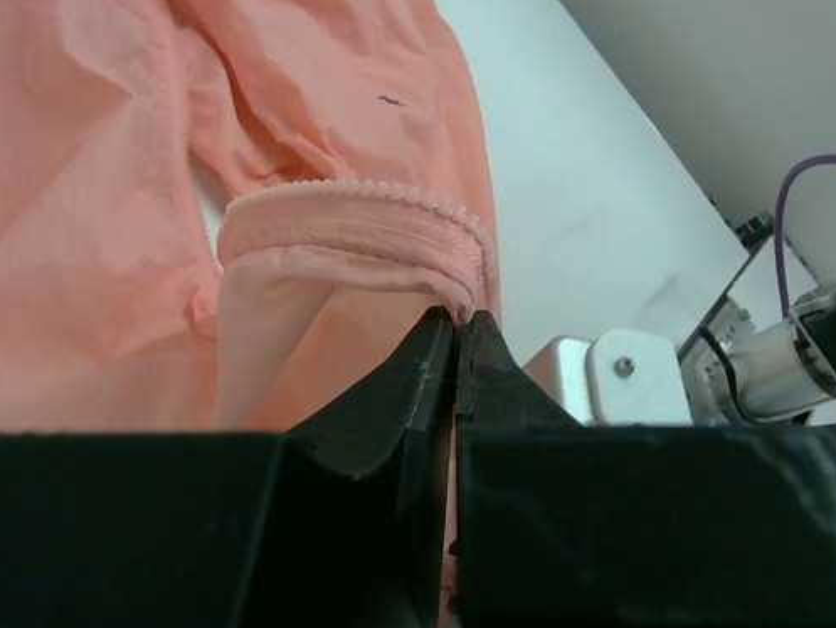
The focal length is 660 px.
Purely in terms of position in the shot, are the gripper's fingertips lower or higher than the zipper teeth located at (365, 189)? Lower
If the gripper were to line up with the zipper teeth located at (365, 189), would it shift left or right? Left
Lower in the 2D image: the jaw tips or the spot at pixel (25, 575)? The spot at pixel (25, 575)
